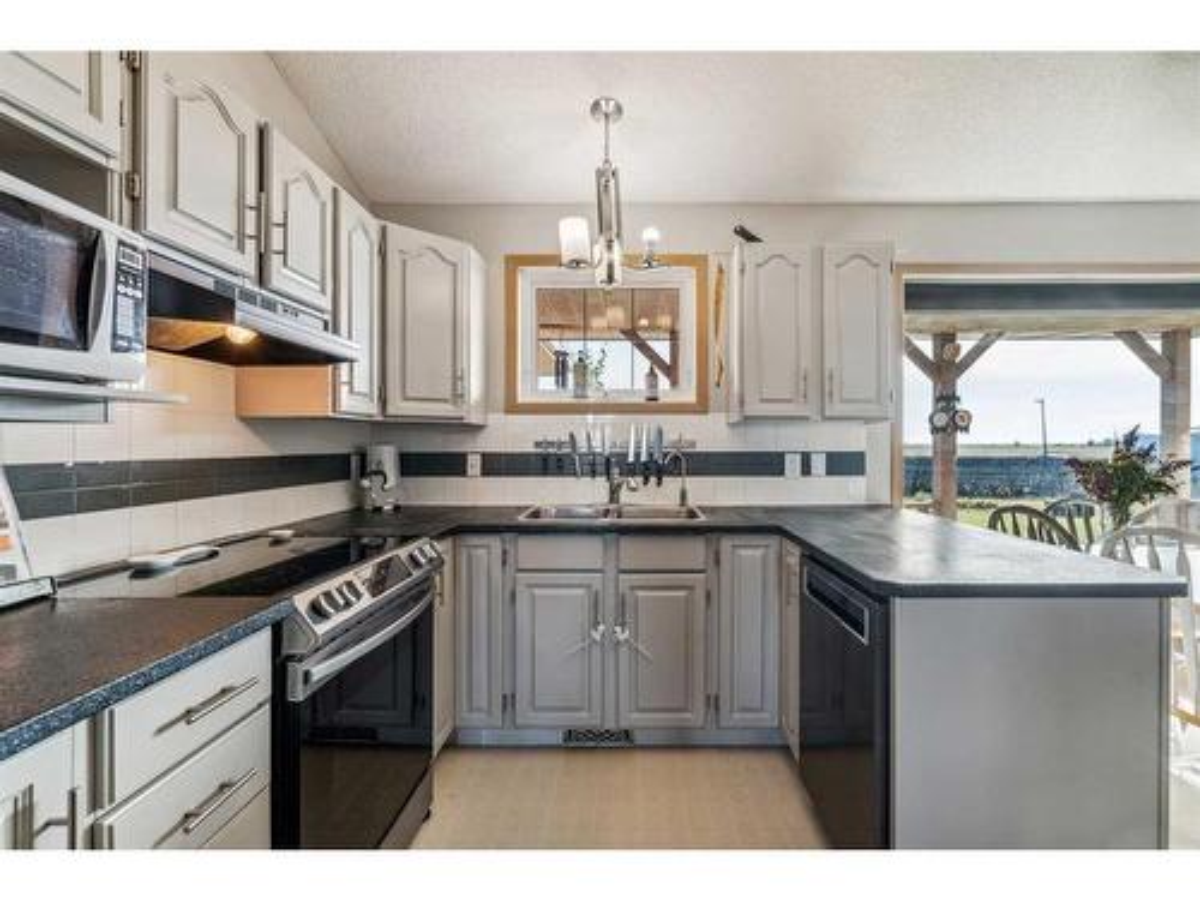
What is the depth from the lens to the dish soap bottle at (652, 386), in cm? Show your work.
Edges: (651, 365), (651, 402)
Actual size across the line of sight ~ 18.5 cm
Size in pixels = 402 - 365 = 37 px
Focal length ~ 650 px
Depth = focal length * actual size / size in pixels = 650 * 18.5 / 37 = 325.0 cm
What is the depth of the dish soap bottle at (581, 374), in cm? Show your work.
Edges: (580, 350), (580, 398)
Actual size across the line of sight ~ 24.0 cm
Size in pixels = 398 - 350 = 48 px
Depth = focal length * actual size / size in pixels = 650 * 24.0 / 48 = 325.0 cm
